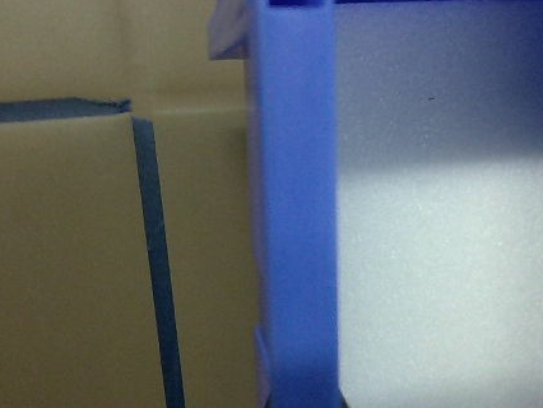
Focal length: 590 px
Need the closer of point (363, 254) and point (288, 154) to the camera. point (288, 154)
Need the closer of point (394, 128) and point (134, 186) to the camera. point (394, 128)
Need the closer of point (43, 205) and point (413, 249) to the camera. point (413, 249)
